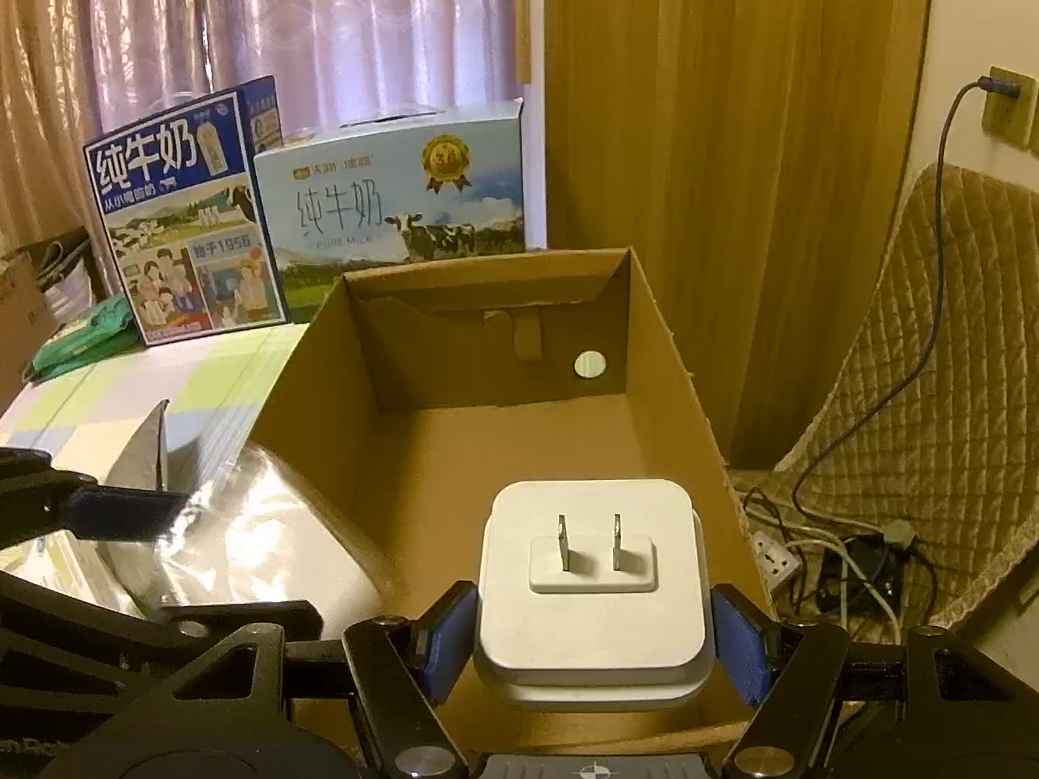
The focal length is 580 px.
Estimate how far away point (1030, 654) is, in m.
0.525
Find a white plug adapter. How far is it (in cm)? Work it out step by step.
Position in the image: (593, 571)
Edges: (480, 595), (708, 595)
Size in the image = 708 - 480 = 228 px
Physical size ≈ 5.3 cm
Depth = focal length · physical size / size in the image = 580 · 5.3 / 228 = 13.5 cm
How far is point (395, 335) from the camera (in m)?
0.414
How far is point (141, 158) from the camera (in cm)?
41.4
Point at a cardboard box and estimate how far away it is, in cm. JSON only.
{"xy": [172, 181], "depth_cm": 44.4}
